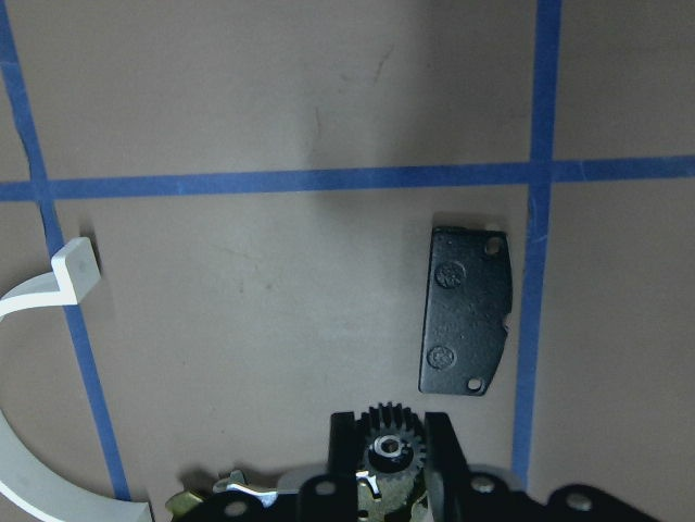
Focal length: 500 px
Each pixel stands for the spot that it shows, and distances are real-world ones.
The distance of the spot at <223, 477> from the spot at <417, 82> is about 9.9 inches.
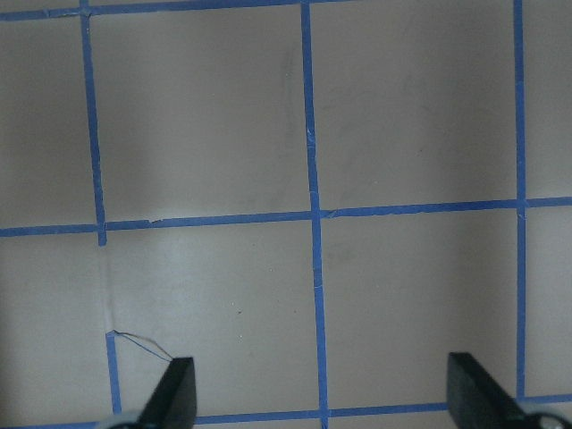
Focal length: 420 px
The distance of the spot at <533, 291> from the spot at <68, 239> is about 21.4 inches.
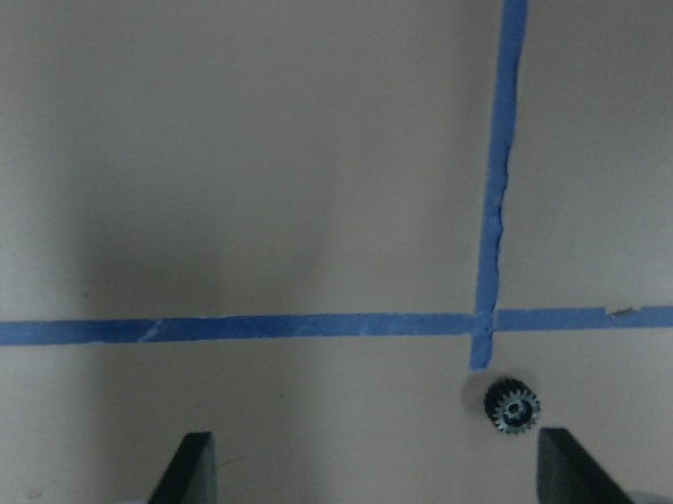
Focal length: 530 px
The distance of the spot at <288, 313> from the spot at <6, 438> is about 5.1 inches.
